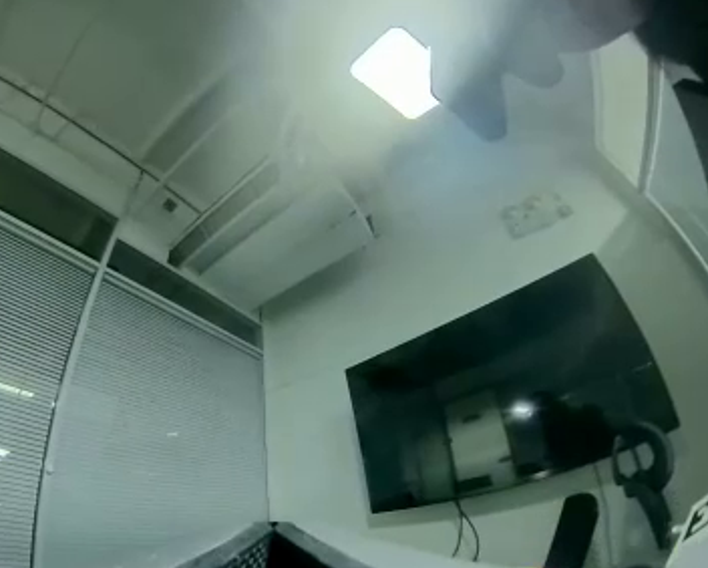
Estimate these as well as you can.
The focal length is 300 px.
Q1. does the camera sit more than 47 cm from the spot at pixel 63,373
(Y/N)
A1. Y

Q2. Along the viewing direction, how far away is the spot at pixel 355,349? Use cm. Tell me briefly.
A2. Close to 192.3 cm.

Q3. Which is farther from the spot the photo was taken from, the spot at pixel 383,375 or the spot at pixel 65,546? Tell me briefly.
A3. The spot at pixel 383,375.

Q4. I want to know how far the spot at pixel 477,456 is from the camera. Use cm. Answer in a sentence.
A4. It's about 105.4 cm away.

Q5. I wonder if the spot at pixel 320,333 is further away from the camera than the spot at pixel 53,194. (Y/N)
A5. Y

